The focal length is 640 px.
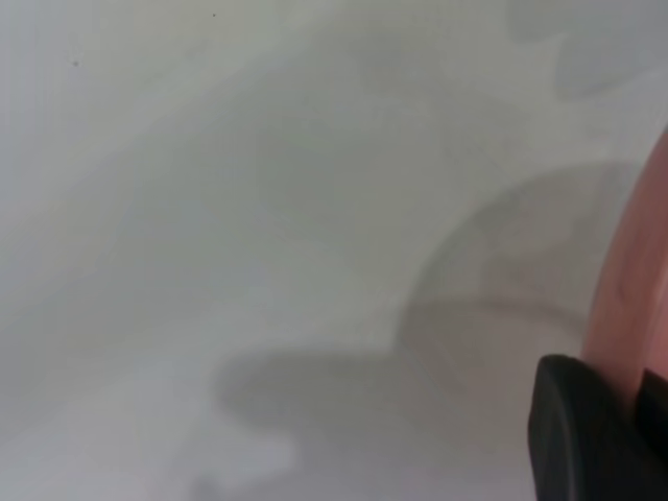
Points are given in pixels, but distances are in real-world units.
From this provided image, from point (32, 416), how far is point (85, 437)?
0.97 inches

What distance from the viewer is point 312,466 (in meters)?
0.279

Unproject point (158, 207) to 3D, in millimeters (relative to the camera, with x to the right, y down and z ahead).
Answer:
(-86, -24, 300)

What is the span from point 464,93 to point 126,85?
0.538 feet

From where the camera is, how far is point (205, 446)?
0.279m

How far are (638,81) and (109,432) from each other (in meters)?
0.296

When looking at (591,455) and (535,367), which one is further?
(535,367)

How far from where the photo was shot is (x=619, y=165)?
0.306 meters

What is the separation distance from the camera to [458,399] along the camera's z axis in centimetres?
28.5

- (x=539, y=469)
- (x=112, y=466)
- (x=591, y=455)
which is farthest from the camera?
(x=112, y=466)

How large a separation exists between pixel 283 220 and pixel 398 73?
9.3cm

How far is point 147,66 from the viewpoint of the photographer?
1.029 ft

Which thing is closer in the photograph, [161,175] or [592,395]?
[592,395]

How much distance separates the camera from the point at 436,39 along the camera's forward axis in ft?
1.045

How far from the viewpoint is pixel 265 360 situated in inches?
11.28

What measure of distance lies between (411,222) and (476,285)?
0.042 m

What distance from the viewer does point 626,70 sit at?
316mm

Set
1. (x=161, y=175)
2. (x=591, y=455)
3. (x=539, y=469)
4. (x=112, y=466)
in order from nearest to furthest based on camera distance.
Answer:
(x=591, y=455), (x=539, y=469), (x=112, y=466), (x=161, y=175)

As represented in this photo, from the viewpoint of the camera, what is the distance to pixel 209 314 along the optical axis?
0.290 m

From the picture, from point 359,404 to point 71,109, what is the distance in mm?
195

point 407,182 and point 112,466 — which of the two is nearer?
point 112,466

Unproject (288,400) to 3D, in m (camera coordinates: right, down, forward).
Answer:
(-0.023, 0.063, 0.284)

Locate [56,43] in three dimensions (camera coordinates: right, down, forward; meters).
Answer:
(-0.139, -0.105, 0.315)
